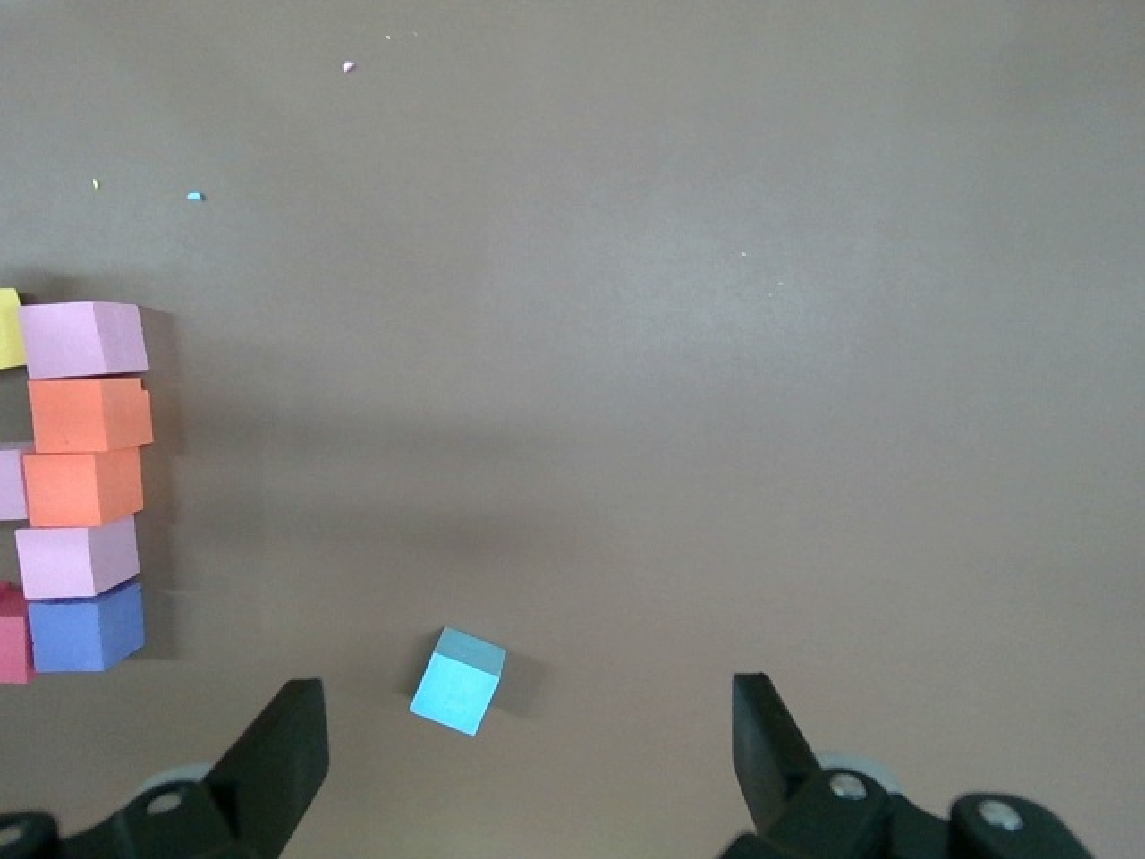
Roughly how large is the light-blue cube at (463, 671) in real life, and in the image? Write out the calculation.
Actual size ≈ 7.7 cm
Opposite edges: (442, 723), (477, 638)
Size in pixels = sqrt((477 - 442)^2 + (723 - 638)^2) = 92 px
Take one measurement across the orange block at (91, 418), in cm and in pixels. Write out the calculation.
Actual size ≈ 5.8 cm
Opposite edges: (90, 380), (92, 452)
Size in pixels = sqrt((92 - 90)^2 + (452 - 380)^2) = 72 px
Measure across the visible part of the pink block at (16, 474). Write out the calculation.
Actual size ≈ 6.4 cm
Opposite edges: (16, 444), (16, 519)
Size in pixels = 519 - 444 = 75 px
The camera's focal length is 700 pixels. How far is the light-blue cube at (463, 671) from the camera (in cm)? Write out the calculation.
Distance = focal length * actual size / size in pixels = 700 * 7.7 / 92 = 58.6 cm
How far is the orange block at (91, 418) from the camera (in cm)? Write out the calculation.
Distance = focal length * actual size / size in pixels = 700 * 5.8 / 72 = 56.4 cm
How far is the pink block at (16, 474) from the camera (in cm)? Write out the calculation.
Distance = focal length * actual size / size in pixels = 700 * 6.4 / 75 = 59.7 cm
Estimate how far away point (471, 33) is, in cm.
58.3
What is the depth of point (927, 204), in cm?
60.0
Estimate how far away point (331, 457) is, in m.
0.626
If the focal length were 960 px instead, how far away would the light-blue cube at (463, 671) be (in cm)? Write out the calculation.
Distance = focal length * actual size / size in pixels = 960 * 7.7 / 92 = 80.3 cm
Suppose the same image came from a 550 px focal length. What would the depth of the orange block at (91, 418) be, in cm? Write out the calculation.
Distance = focal length * actual size / size in pixels = 550 * 5.8 / 72 = 44.3 cm
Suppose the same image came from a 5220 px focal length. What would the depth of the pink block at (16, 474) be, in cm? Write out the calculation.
Distance = focal length * actual size / size in pixels = 5220 * 6.4 / 75 = 445.4 cm
